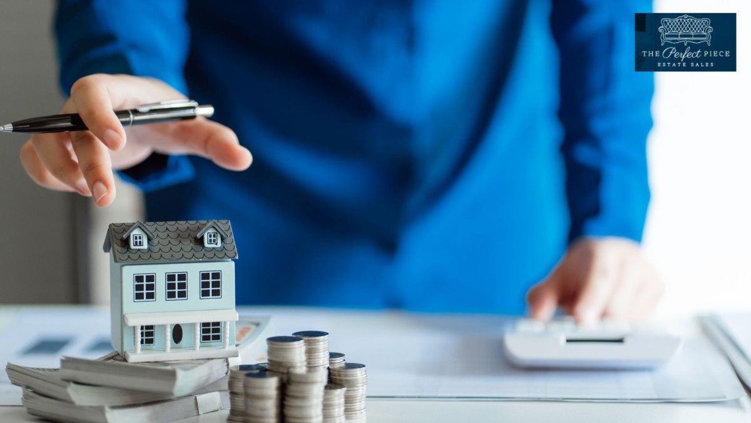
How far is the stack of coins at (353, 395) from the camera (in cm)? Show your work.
Edges: (347, 362), (352, 420)
Actual span ≈ 4.2 cm
Apparent span = √((352 - 347)² + (420 - 362)²) = 58 px
Focal length ≈ 1730 px
Depth = focal length · actual span / apparent span = 1730 · 4.2 / 58 = 125.3 cm
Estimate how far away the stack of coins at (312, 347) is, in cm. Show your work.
Edges: (310, 330), (310, 368)
Actual span ≈ 2.7 cm
Apparent span = 368 - 330 = 38 px
Depth = focal length · actual span / apparent span = 1730 · 2.7 / 38 = 122.9 cm
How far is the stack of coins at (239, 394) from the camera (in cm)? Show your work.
Edges: (250, 364), (228, 422)
Actual span ≈ 4.5 cm
Apparent span = √((250 - 228)² + (422 - 364)²) = 62 px
Depth = focal length · actual span / apparent span = 1730 · 4.5 / 62 = 125.6 cm
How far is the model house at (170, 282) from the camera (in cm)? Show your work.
Edges: (170, 221), (170, 361)
Actual span ≈ 10.2 cm
Apparent span = 361 - 221 = 140 px
Depth = focal length · actual span / apparent span = 1730 · 10.2 / 140 = 126.0 cm
